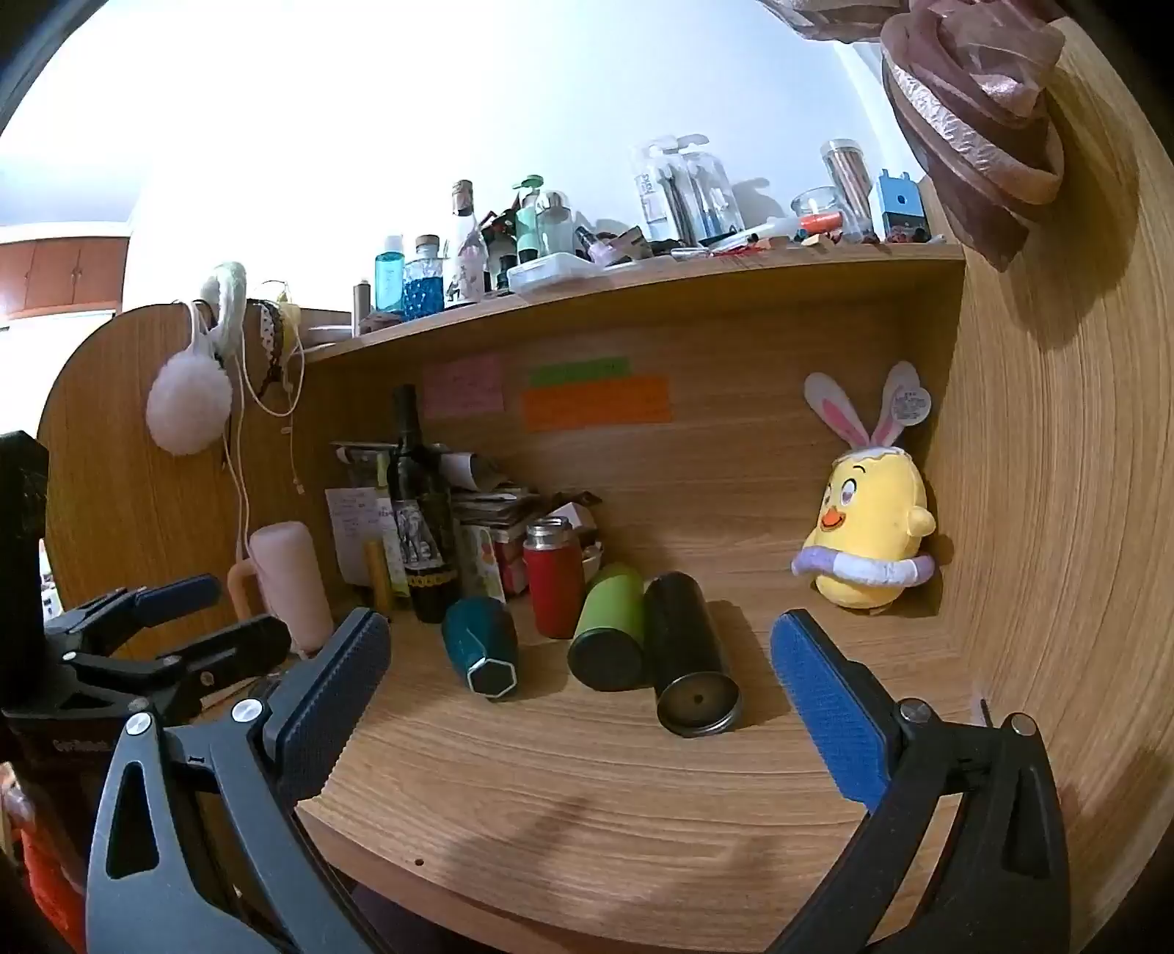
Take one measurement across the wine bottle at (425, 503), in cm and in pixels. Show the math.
Real size ≈ 6.9 cm
Endpoints: (393, 508), (449, 500)
Size in the image = √((449 - 393)² + (508 - 500)²) = 57 px
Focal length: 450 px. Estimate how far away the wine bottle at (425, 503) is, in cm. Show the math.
Distance from the camera = focal length × real size / size in the image = 450 × 6.9 / 57 = 54.5 cm
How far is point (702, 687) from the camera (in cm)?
29.8
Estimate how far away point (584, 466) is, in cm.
64.3
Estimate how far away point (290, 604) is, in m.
0.437
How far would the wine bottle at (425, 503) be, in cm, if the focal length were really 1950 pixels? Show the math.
Distance from the camera = focal length × real size / size in the image = 1950 × 6.9 / 57 = 236.1 cm
